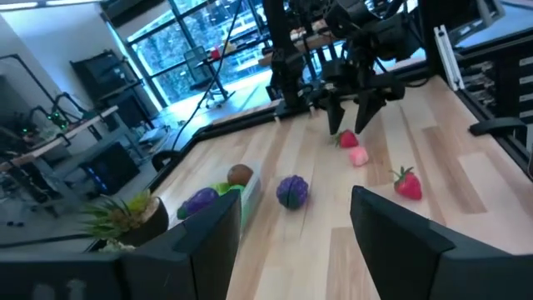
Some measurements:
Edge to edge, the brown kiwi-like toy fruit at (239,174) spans 43 mm.
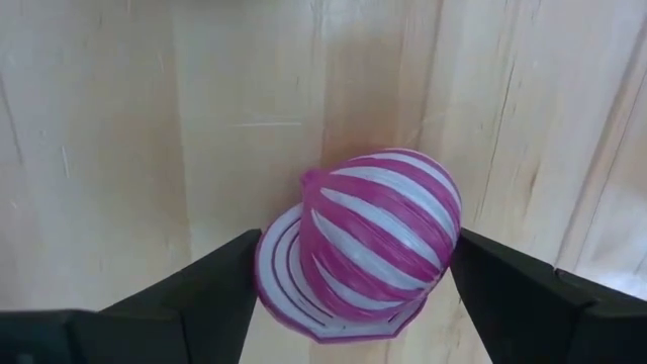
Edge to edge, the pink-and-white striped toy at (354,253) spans 44 mm.
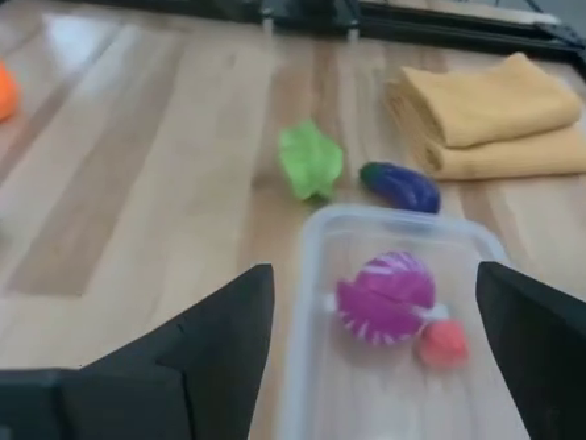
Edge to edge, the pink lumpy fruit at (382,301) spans 58 mm.
